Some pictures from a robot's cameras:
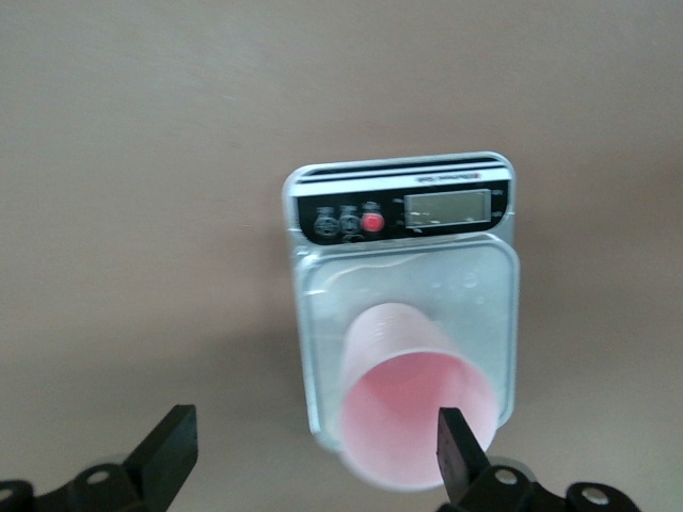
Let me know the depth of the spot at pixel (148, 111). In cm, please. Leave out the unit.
25.2
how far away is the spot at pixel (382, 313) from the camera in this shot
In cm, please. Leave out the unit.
25.8
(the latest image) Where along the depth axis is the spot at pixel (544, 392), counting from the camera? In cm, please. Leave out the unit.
34.1
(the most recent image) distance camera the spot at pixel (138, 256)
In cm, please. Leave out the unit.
27.6
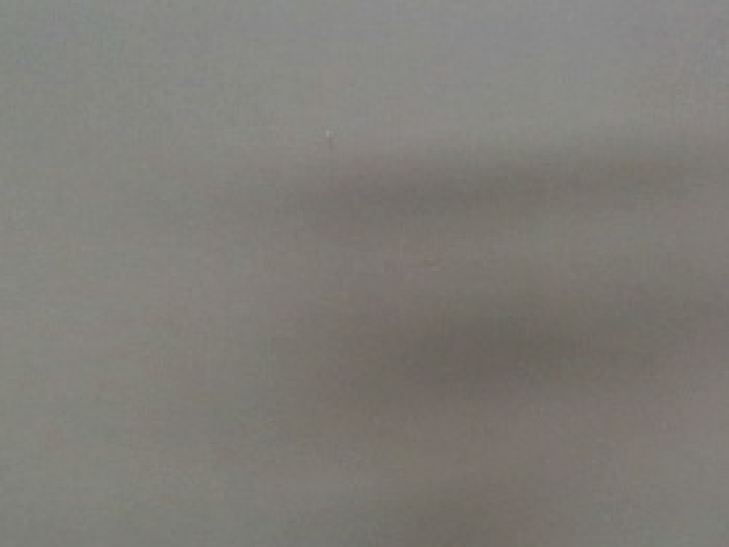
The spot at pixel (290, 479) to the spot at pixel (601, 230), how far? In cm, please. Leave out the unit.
23.9
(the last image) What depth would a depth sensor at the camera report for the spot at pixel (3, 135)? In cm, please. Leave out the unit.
58.8
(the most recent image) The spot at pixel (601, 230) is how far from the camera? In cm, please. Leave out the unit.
54.8
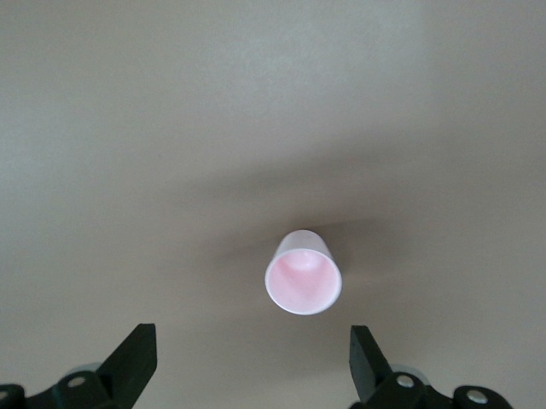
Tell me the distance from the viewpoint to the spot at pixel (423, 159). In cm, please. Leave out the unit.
37.2
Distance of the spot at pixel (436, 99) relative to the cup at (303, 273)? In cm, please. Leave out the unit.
24.9
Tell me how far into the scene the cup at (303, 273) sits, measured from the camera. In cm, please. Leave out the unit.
41.4
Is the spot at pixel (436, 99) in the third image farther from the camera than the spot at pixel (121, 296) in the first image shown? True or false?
true
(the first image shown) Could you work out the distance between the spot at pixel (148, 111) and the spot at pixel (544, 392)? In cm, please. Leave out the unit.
36.1
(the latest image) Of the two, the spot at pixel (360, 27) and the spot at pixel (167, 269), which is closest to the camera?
spot at pixel (360, 27)
